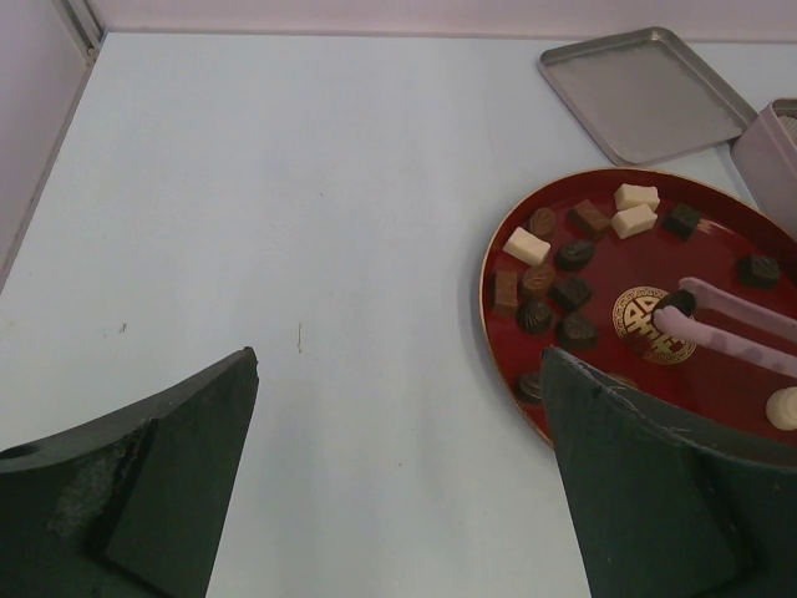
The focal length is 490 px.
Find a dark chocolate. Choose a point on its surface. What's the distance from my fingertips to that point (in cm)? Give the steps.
Where the fingertips would meet: at (396, 360), depth ≈ 14.9 cm
Dark chocolate: at (574, 254), depth ≈ 41.5 cm
Ahead = object depth − fingertip depth = 41.5 − 14.9 = 26.6 cm
Right of the fingertips ≈ 14.9 cm
Down from the fingertips ≈ -5.9 cm
Distance = √(ahead² + right² + down²) = √(26.6² + 14.9² + (-5.9)²) = 31.1 cm
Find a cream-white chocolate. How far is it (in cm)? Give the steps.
Pixel: (524, 246)
Edges: (511, 238), (544, 258)
Span in pixels = √((544 − 511)² + (258 − 238)²) = 39 px
True span ≈ 3.3 cm
Distance from the camera = focal length × true span / span in pixels = 490 × 3.3 / 39 = 41.5 cm
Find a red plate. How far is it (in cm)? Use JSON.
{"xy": [726, 389], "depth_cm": 37.5}
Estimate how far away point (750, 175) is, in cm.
48.4
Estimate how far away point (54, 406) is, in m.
0.35
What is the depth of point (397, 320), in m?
0.40
